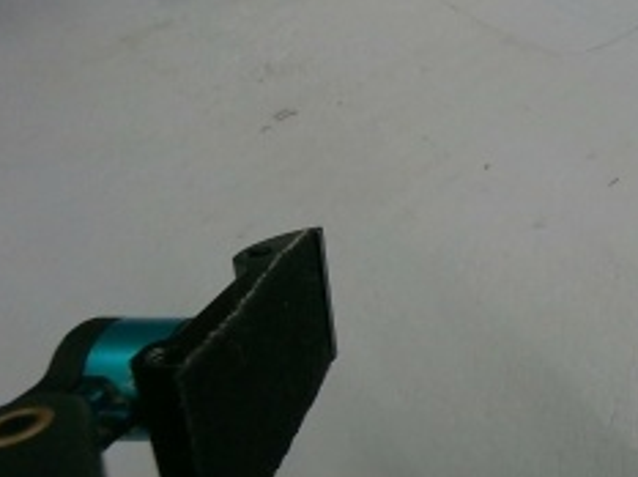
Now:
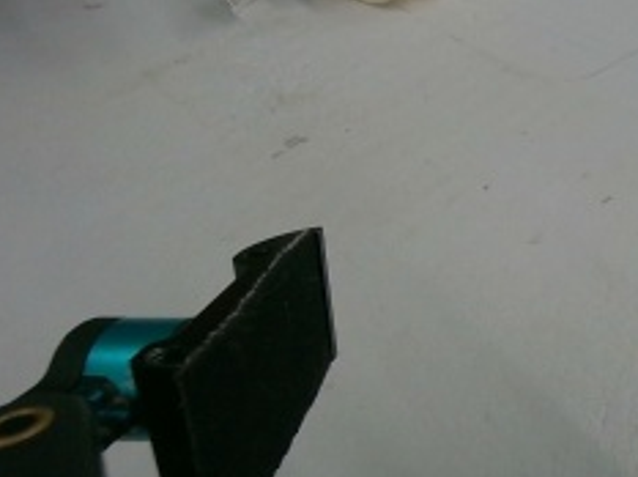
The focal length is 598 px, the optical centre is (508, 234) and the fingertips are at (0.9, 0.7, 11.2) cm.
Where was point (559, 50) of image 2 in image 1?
[564, 22]
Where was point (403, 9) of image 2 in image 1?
out of view
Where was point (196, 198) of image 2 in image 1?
[180, 174]
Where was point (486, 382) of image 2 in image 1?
[488, 375]
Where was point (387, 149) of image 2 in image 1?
[382, 124]
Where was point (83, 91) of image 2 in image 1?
[56, 57]
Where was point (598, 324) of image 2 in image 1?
[606, 315]
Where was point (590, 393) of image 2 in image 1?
[597, 388]
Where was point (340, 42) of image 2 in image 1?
[332, 9]
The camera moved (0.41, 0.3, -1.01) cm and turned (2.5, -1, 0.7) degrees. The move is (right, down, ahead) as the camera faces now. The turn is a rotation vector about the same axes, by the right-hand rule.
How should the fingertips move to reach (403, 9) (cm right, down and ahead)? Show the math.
Same point in image 1: out of view, so can't triangulate
Estimated depth ≈ 31.3 cm
Right of the camera = (x − centre x) × depth ÷ focal length = (403 − 508) × 31.3 ÷ 598 = -5.5 cm
Down from the camera = (y − centre y) × depth ÷ focal length = (9 − 234) × 31.3 ÷ 598 = -11.8 cm
Offset = (right, down, depth) − fingertips = (-5.5, -11.8, 31.3) − (0.9, 0.7, 11.2) = (-6.4, -12.5, 20.1) cm
Between the fingers? no
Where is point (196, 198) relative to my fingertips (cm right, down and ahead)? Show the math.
Same point in image 1: (180, 174)
Lens distortion: small
Without the rotation = (180, 174) rotated by (-2.5, 1, -0.7) degrees = (194, 205)
Parallax in y = 205 − 198 = 7 px, too small to triangulate
Estimated depth ≈ 21.6 cm
Right of the camera = (x − centre x) × depth ÷ focal length = (196 − 508) × 21.6 ÷ 598 = -11.3 cm
Down from the camera = (y − centre y) × depth ÷ focal length = (198 − 234) × 21.6 ÷ 598 = -1.3 cm
Offset = (right, down, depth) − fingertips = (-11.3, -1.3, 21.6) − (0.9, 0.7, 11.2) = (-12.2, -2.0, 10.4) cm
Between the fingers? no
